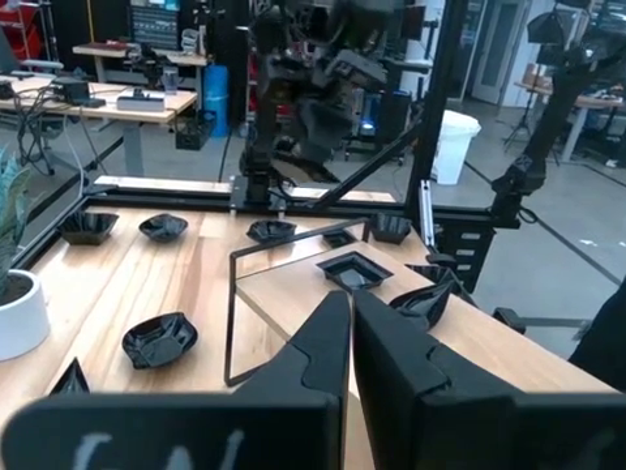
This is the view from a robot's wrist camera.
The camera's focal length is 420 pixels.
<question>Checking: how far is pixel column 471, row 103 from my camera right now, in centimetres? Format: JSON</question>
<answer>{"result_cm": 519.3}</answer>
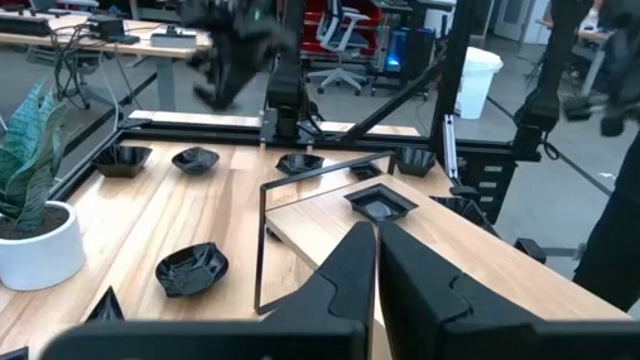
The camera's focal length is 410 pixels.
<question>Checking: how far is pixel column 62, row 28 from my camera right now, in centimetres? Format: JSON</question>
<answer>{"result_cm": 200.5}</answer>
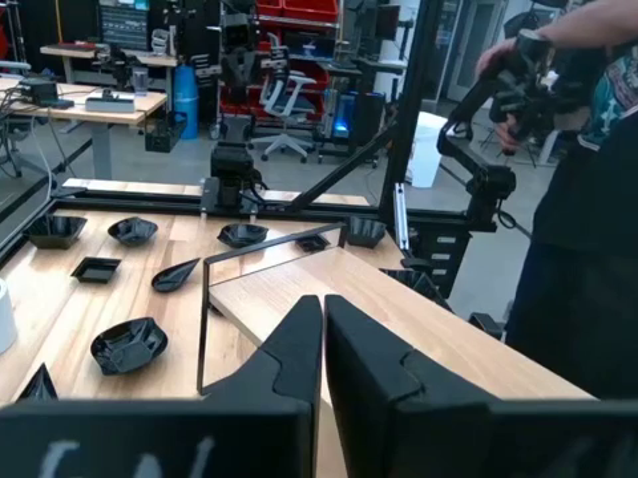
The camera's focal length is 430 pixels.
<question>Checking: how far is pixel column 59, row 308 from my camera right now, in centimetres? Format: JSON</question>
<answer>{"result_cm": 58.3}</answer>
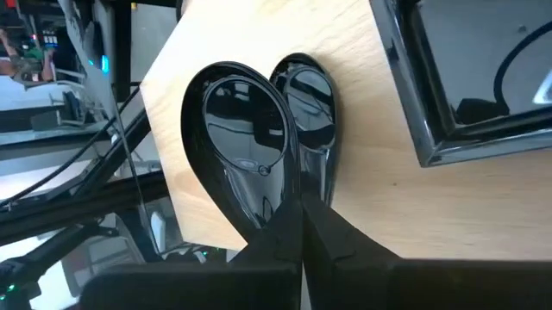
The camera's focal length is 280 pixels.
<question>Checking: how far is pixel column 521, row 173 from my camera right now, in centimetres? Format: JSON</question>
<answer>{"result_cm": 8.8}</answer>
